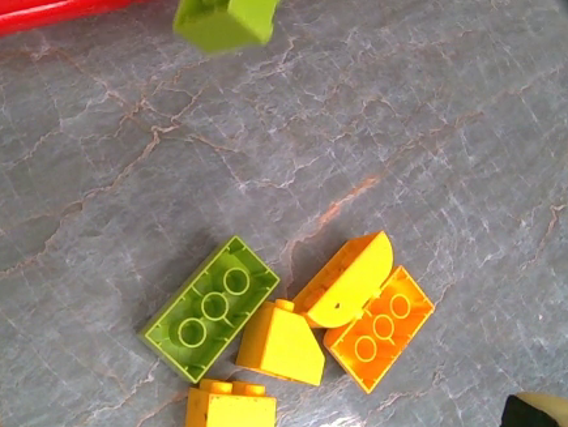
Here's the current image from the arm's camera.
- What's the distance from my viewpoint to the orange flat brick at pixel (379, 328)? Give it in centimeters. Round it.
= 28
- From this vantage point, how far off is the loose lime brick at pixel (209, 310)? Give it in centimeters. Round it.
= 24
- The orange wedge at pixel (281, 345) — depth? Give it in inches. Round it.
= 9
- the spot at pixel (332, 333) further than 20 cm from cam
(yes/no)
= yes
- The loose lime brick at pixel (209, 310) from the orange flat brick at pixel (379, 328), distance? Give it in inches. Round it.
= 4
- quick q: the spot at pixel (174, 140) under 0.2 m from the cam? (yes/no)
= no
